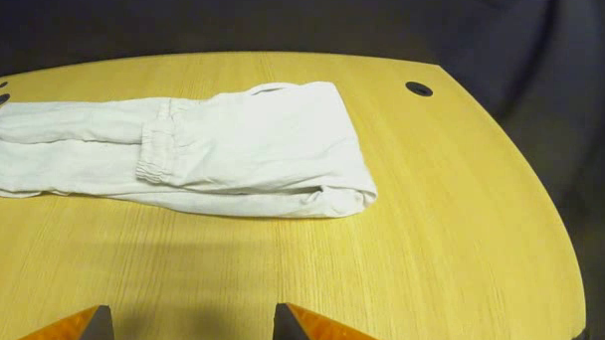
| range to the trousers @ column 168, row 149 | 0.35 m |
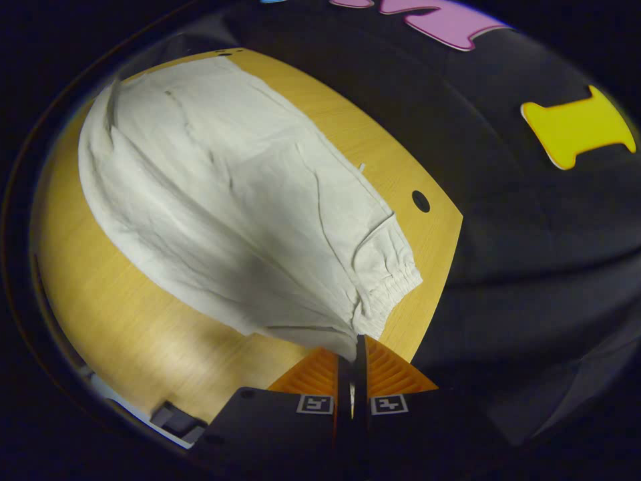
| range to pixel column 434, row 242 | 0.37 m |
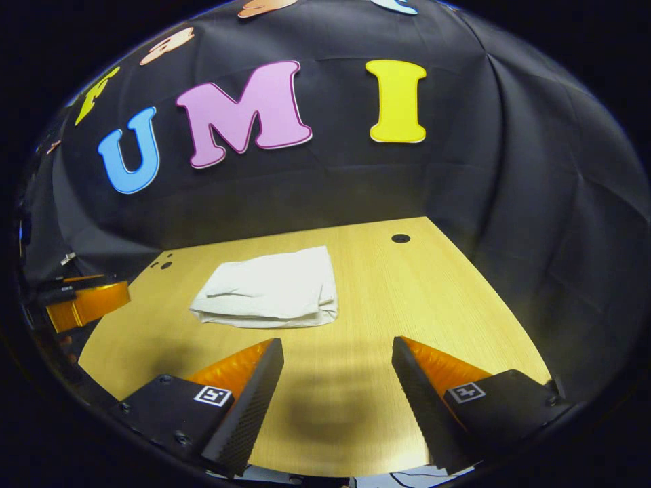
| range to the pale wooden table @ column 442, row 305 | 0.35 m |
